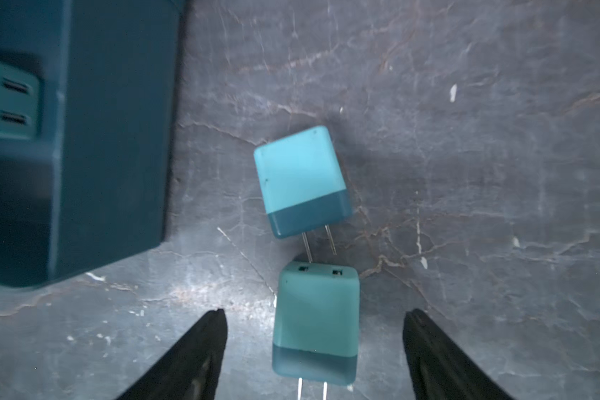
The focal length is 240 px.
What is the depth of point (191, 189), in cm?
15.0
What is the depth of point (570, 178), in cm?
12.6
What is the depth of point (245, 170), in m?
0.146
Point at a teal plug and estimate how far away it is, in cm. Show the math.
Location: (315, 348)
Opposite edges: (274, 324), (358, 330)
Size in pixels = √((358 - 274)² + (330 - 324)²) = 84 px
Physical size ≈ 4.0 cm
Distance from the camera = focal length · physical size / size in pixels = 240 · 4.0 / 84 = 11.4 cm
